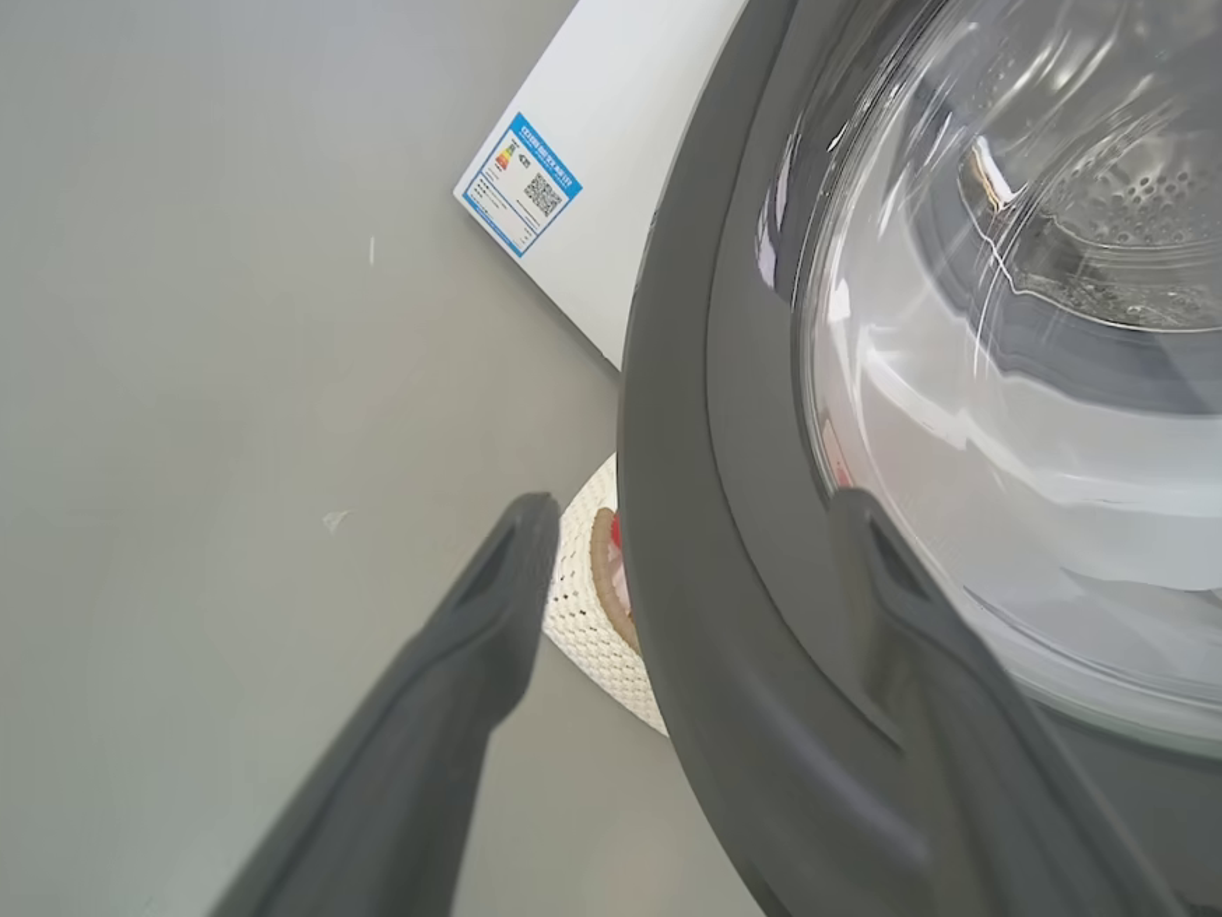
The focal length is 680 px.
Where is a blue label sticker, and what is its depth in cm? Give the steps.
Pixel: (520, 183)
Edge pixels: (487, 159), (555, 217)
Apparent size = √((555 − 487)² + (217 − 159)²) = 89 px
Physical size ≈ 7.2 cm
Distance = focal length × physical size / apparent size = 680 × 7.2 / 89 = 55.0 cm
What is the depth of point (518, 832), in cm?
48.7
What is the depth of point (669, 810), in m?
0.572
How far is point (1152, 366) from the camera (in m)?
0.456
